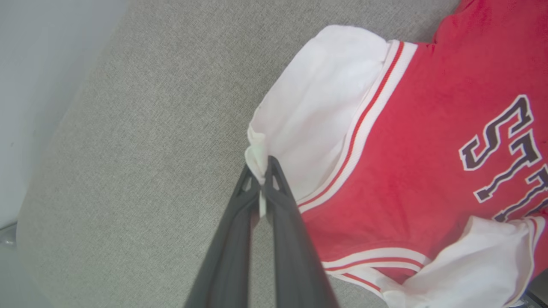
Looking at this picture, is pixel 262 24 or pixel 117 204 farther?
pixel 117 204

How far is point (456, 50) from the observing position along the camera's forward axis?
15.6 centimetres

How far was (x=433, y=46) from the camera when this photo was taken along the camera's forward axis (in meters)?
0.16

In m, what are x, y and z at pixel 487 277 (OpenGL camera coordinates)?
(0.178, -0.111, -0.163)

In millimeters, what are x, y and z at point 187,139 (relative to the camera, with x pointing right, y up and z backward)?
(-85, 6, -200)

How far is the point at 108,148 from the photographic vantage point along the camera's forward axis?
8.62 inches

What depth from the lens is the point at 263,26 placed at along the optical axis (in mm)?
180

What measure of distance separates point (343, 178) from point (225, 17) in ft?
0.57

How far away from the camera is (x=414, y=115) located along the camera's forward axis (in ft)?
0.55

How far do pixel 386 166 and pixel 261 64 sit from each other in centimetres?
13.7

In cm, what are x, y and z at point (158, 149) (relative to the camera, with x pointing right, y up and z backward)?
(-11.6, -0.3, -20.6)

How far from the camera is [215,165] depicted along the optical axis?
0.20m

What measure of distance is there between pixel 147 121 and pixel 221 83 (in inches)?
3.42

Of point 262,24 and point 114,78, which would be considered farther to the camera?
point 114,78

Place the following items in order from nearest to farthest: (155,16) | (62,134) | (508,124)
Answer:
1. (508,124)
2. (155,16)
3. (62,134)

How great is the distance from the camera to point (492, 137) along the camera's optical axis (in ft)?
0.54

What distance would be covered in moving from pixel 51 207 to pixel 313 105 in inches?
13.55

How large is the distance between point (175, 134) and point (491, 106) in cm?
27.3

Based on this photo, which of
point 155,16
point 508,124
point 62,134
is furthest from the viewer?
point 62,134

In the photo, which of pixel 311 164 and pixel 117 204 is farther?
pixel 117 204

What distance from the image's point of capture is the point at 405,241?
0.18 m

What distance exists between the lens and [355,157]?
173 millimetres

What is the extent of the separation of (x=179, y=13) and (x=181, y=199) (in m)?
0.18
